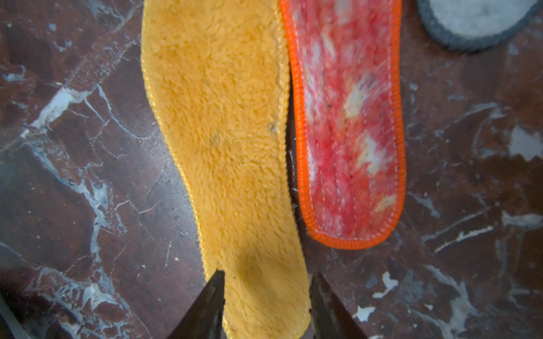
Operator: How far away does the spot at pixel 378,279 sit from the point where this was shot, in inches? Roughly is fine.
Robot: 5in
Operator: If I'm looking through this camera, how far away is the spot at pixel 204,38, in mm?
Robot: 100mm
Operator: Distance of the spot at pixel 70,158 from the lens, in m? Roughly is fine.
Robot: 0.12m
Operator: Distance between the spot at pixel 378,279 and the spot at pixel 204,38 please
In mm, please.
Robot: 161mm
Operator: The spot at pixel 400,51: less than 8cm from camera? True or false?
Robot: false
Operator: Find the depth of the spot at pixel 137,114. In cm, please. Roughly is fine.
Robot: 11cm
